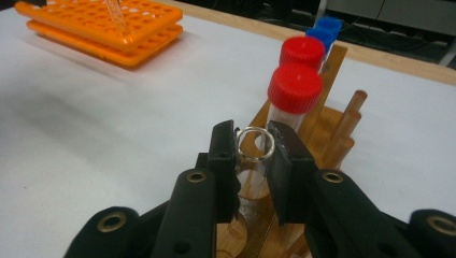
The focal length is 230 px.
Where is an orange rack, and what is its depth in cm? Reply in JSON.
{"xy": [76, 22], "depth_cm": 32.4}
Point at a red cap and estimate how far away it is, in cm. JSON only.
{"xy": [295, 85], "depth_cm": 9.2}
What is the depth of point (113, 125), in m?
0.255
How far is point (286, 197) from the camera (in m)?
0.074
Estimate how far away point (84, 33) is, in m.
0.315
